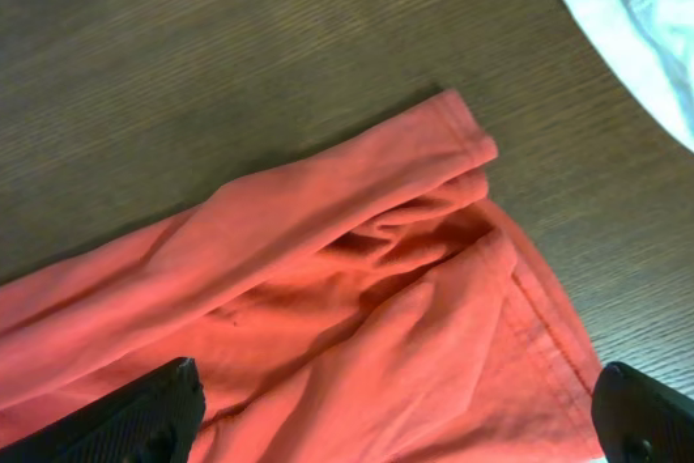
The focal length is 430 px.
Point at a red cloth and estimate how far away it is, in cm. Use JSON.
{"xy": [353, 292], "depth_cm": 22.8}
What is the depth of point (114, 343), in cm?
22.0
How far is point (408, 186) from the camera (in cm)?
21.1
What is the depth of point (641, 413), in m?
0.078
